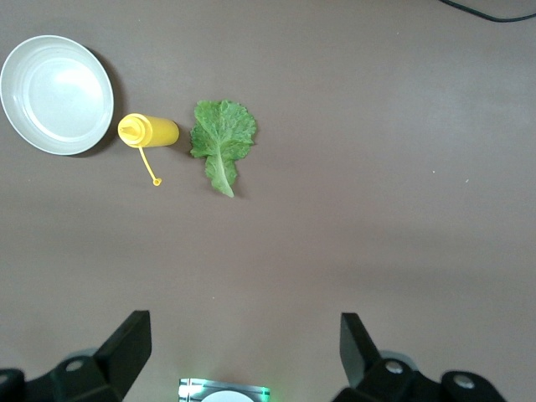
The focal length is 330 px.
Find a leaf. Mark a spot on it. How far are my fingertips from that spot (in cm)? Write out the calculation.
Where the fingertips would meet: at (248, 320), depth ≈ 16.4 cm
Leaf: at (222, 133), depth ≈ 57.1 cm
Ahead = object depth - fingertip depth = 57.1 - 16.4 = 40.7 cm
Right of the fingertips ≈ -7.3 cm
Down from the fingertips ≈ -18.1 cm
Straight-line distance = √(ahead² + right² + down²) = √(40.7² + (-7.3)² + (-18.1)²) = 45.1 cm
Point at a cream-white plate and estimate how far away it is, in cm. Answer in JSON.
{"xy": [56, 94], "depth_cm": 57.8}
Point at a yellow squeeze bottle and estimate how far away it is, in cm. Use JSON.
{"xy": [140, 131], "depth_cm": 44.6}
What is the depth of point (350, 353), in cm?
12.8
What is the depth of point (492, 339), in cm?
65.9
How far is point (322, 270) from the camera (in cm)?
63.9
